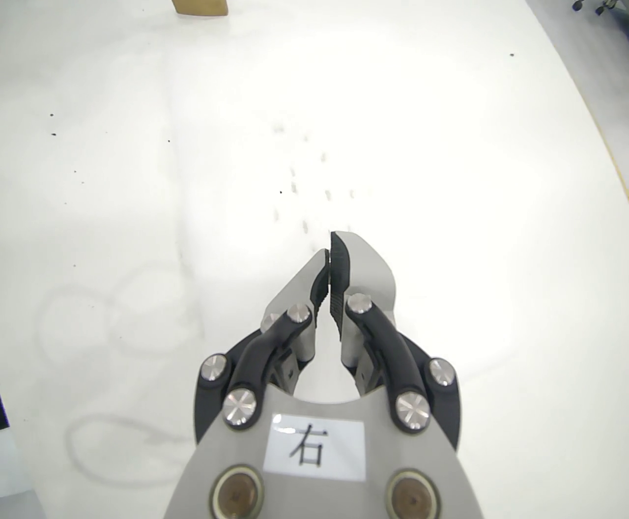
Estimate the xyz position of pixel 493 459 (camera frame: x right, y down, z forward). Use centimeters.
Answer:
(13.2, 15.4, 15.6)

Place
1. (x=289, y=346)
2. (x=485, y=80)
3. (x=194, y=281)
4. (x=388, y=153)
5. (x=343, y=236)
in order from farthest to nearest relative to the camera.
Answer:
(x=485, y=80) > (x=388, y=153) > (x=194, y=281) > (x=343, y=236) > (x=289, y=346)

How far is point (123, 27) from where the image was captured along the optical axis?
0.18m

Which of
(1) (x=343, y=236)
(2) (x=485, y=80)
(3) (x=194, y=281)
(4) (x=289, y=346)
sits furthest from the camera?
(2) (x=485, y=80)

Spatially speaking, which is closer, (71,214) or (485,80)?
(71,214)

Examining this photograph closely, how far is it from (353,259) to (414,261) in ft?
0.30

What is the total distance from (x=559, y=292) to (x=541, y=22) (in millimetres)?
306

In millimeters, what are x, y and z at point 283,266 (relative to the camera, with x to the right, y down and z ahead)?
(-20, 11, 163)

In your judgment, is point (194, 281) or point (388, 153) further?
point (388, 153)

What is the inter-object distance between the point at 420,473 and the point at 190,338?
0.488 feet

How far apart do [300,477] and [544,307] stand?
0.751 ft

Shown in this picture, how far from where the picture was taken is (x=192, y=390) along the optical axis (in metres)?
0.15

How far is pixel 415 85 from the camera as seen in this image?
0.19 meters

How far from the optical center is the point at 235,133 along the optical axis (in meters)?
0.17

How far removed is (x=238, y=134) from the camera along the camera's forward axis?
0.17 metres

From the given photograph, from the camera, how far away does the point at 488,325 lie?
0.557 feet

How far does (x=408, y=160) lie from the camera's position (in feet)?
0.60

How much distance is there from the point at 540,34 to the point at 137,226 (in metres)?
0.44

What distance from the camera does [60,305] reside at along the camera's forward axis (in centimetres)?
15.0

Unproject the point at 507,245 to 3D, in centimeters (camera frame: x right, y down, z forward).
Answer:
(15.5, -0.3, 18.1)

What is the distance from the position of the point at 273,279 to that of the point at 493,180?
19.4cm

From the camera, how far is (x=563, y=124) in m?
0.21

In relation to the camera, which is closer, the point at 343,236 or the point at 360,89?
the point at 343,236
